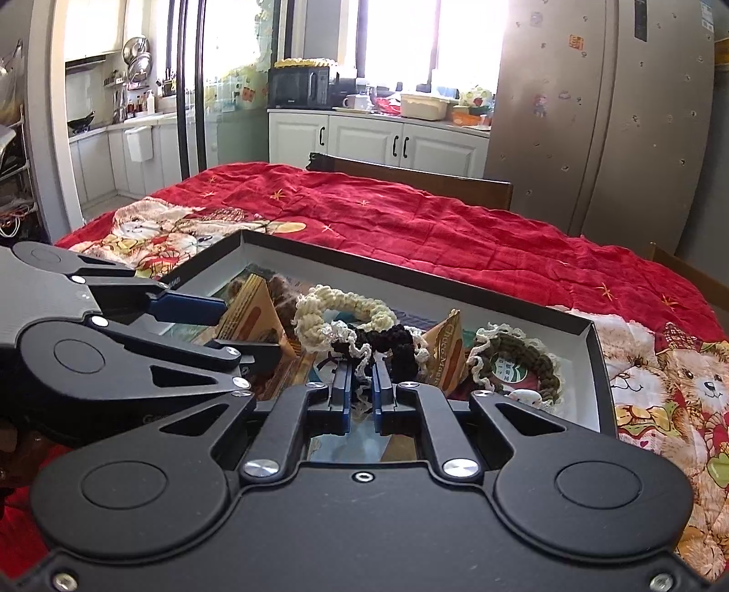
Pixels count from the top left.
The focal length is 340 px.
depth from camera for the surface at (315, 79)
(in centimeters)
Answer: 165 cm or so.
Is the distance from the camera to the steel fridge at pixel (605, 113) smaller than the distance from the camera to the surface at (150, 73)? Answer yes or no.
Answer: yes
Find the real distance, not the image one, between the steel fridge at pixel (605, 113) and the surface at (150, 73). (in centimeters)
Answer: Somewhere around 402 cm.
